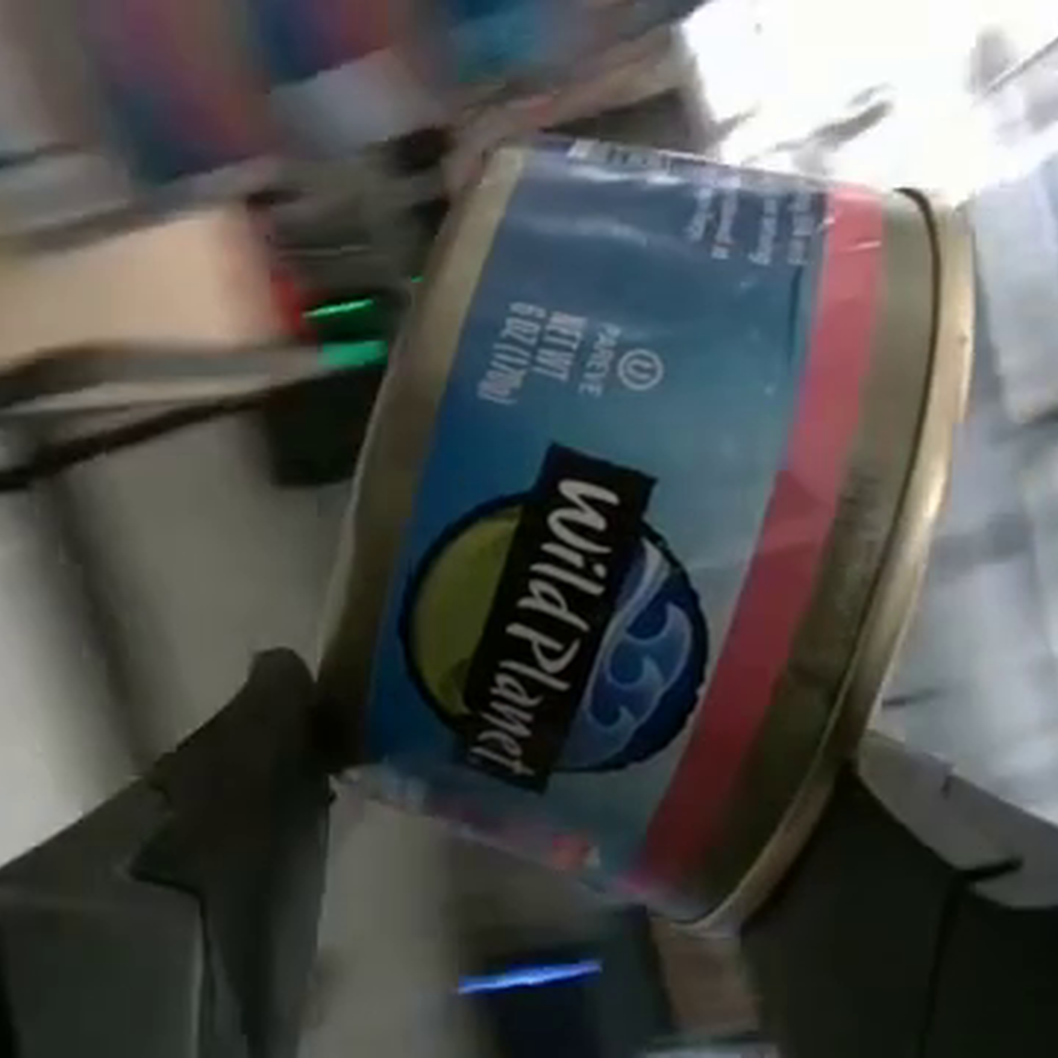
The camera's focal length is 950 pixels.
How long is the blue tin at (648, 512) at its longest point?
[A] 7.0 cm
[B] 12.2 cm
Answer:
[A]
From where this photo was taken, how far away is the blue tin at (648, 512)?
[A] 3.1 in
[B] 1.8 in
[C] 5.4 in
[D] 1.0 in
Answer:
[A]
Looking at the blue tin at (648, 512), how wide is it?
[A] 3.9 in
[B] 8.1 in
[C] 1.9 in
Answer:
[C]
